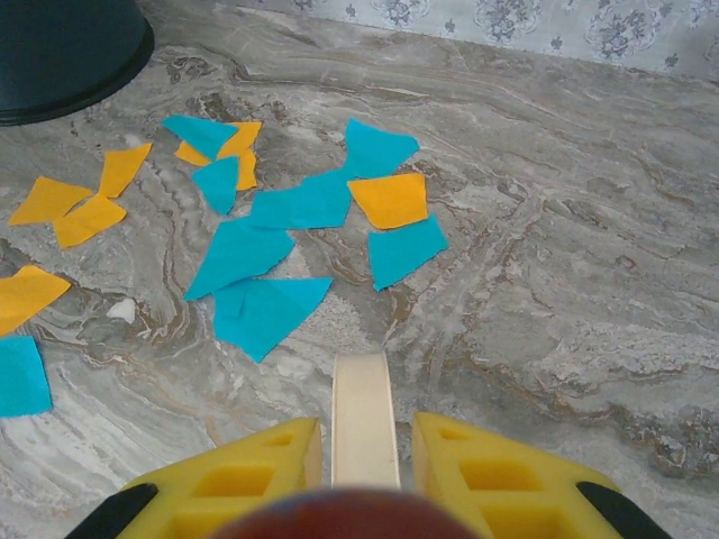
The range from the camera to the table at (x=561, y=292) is 32 cm.
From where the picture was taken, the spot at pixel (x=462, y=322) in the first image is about 31 cm away.
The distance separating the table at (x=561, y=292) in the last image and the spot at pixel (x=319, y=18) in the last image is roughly 42 cm.
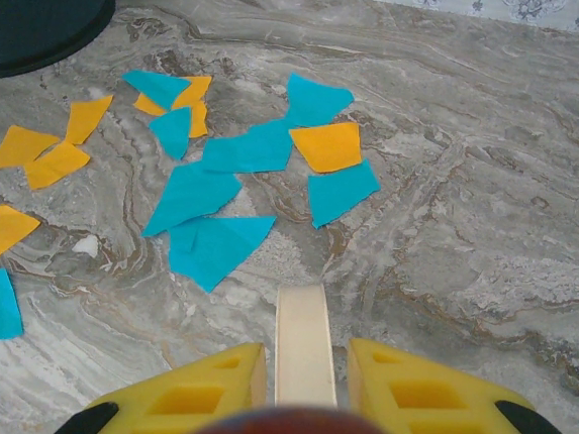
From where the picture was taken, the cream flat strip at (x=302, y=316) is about 10 cm away.
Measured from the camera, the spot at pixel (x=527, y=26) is 46 cm away.
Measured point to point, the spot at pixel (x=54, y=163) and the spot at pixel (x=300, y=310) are 35 cm apart.
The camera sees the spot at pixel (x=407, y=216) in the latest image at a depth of 32 cm.
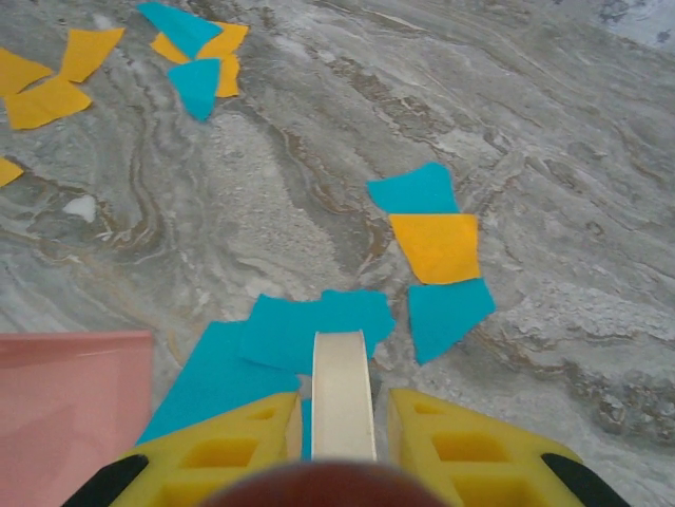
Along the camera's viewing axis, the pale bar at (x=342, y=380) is 9 cm out.
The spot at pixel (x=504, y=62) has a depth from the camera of 39 cm.
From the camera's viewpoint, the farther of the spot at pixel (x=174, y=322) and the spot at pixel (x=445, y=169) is the spot at pixel (x=445, y=169).
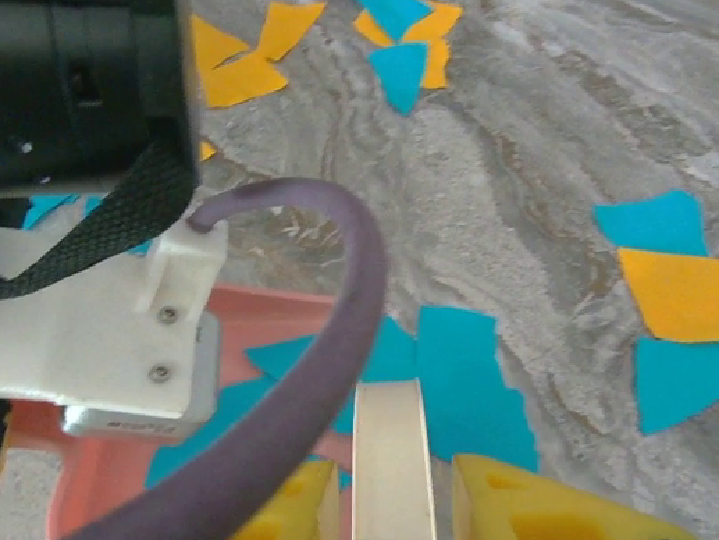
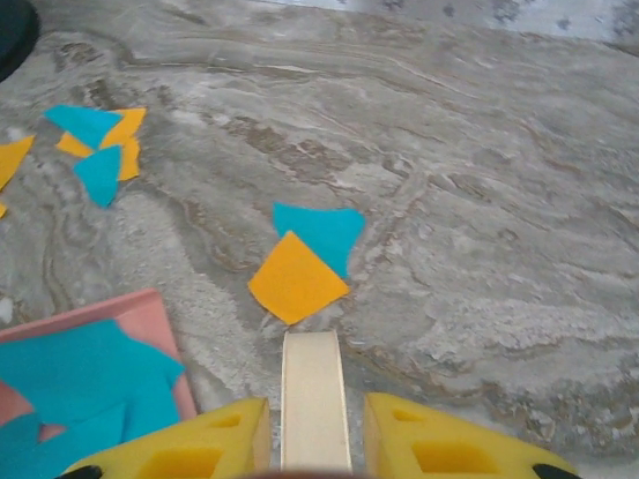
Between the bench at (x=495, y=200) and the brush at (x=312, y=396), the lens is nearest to the brush.
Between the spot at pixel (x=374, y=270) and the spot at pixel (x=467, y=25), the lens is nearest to the spot at pixel (x=374, y=270).
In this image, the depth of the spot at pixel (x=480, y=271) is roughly 33 cm.
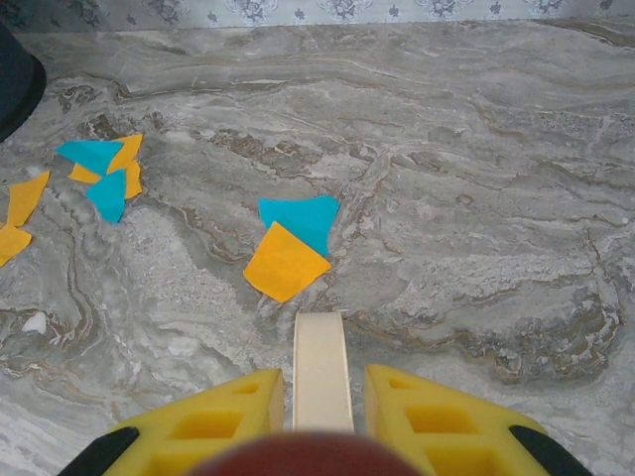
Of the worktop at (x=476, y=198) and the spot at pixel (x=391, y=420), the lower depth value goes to the spot at pixel (x=391, y=420).
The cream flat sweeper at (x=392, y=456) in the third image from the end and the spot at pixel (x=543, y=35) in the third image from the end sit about 39 cm from each other.
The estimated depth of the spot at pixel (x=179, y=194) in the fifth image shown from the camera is 37 cm.
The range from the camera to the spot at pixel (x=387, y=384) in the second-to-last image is 29 cm.
